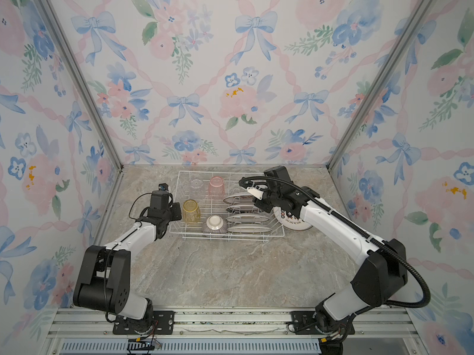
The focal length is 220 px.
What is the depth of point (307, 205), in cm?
56.3
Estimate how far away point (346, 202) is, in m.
1.138
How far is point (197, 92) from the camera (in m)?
0.950
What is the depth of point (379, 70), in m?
0.870
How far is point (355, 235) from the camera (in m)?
0.481
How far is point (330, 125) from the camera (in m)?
1.066
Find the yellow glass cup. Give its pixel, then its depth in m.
(192, 212), 0.917 m
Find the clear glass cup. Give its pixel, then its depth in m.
(197, 182), 1.018 m
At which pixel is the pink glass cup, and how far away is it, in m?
(217, 190), 1.018 m
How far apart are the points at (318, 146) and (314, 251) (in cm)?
55.9
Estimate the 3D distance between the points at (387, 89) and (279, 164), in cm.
56.1
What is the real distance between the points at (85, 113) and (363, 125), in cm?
124.2
